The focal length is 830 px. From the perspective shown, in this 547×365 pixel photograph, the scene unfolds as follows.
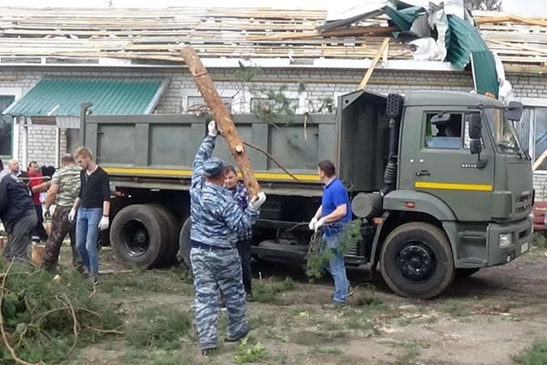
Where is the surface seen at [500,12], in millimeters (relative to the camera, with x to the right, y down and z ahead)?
(5703, -4272, 20781)

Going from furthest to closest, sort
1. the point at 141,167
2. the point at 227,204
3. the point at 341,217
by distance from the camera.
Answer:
the point at 141,167
the point at 341,217
the point at 227,204

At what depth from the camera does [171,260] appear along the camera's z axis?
12.2 metres

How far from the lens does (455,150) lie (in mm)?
9961

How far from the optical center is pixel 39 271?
25.8 feet

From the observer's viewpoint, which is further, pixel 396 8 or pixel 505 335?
pixel 396 8

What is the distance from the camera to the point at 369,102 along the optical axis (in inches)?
425

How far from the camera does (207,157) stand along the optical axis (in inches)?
298

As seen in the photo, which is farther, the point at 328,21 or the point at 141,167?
the point at 328,21

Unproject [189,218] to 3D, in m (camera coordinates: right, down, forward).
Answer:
(-1.19, 0.51, 11.76)

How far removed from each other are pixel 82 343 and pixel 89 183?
10.6 ft

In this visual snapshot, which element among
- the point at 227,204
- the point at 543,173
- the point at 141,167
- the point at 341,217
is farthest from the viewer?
the point at 543,173

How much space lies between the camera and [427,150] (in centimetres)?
1009

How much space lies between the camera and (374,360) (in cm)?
721

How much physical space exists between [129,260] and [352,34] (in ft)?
27.4

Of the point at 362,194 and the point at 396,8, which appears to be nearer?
the point at 362,194

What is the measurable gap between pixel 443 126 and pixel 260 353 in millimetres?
4270

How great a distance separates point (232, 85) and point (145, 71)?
205cm

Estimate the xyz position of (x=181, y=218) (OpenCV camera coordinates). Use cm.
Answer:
(-136, 53, 1220)

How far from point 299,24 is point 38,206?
822cm

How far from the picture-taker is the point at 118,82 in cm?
1789

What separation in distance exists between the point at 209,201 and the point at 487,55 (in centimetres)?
1024

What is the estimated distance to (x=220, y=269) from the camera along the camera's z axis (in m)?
7.24
